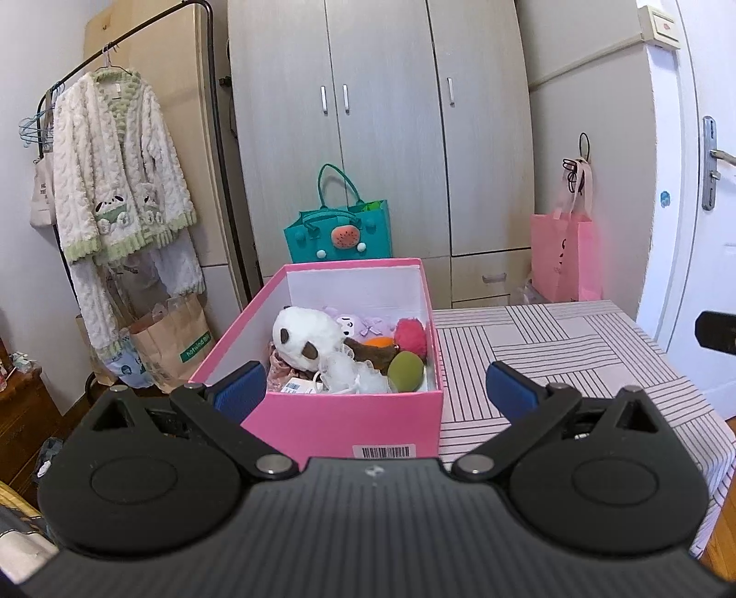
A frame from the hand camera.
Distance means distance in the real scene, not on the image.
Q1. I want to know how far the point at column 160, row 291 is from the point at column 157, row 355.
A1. around 37.9 cm

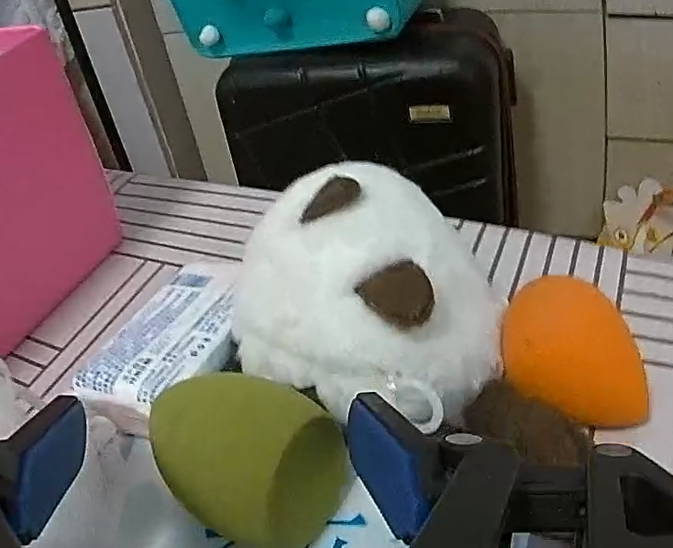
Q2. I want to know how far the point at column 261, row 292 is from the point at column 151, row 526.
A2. around 7.0 cm

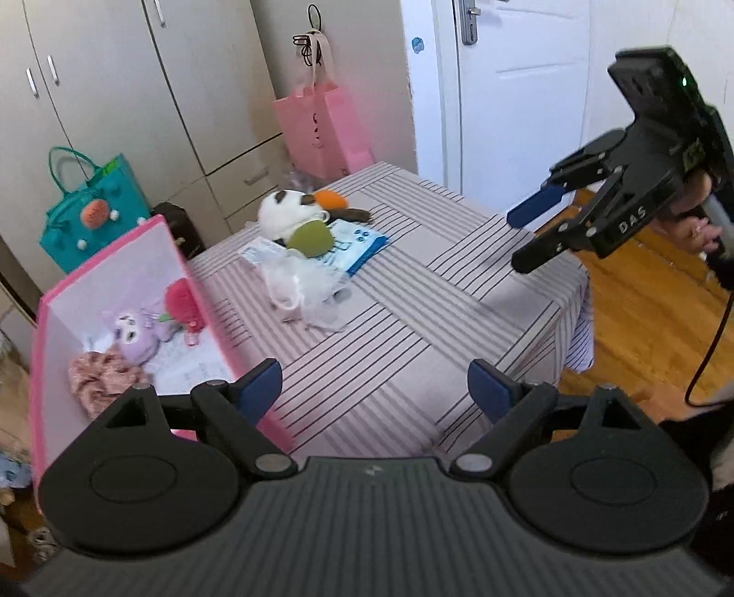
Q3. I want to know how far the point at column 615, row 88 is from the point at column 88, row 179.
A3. around 184.8 cm

